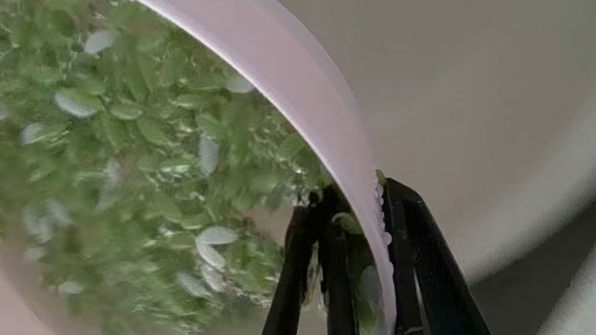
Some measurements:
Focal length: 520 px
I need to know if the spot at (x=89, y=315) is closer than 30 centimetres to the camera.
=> yep
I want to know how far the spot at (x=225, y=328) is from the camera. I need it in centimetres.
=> 17.1 centimetres
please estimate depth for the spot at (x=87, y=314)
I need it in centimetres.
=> 18.4 centimetres
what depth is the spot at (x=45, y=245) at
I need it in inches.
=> 7.2 inches
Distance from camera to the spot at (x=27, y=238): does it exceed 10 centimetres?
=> yep
